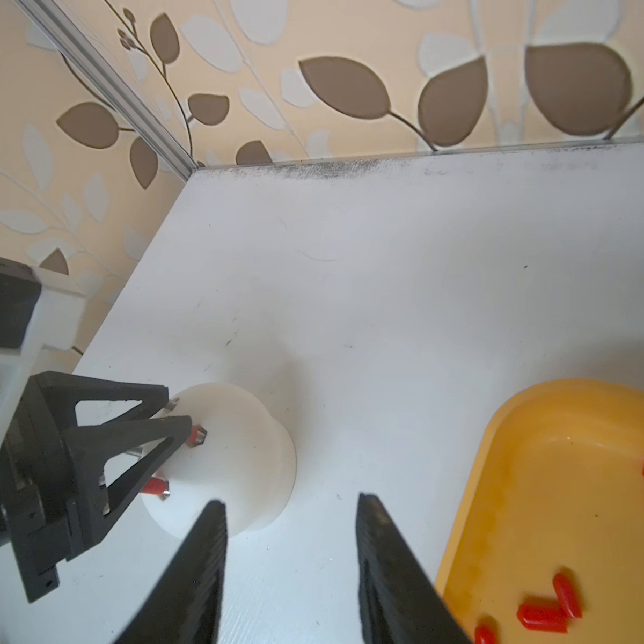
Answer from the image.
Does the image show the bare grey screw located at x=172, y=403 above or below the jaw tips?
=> above
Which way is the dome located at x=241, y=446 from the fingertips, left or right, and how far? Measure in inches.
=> 1.4 in to the left
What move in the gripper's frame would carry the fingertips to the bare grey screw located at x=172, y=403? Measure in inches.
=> 3.6 in to the left; 3.9 in down; 6.5 in forward
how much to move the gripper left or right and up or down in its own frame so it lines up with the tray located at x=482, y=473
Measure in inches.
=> 4.6 in to the right; 3.5 in down
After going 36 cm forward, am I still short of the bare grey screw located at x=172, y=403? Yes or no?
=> no
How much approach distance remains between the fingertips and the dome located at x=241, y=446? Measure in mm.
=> around 142 mm
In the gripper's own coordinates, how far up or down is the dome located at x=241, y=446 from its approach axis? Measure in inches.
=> 4.7 in down
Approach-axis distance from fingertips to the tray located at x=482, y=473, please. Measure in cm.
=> around 9.4 cm
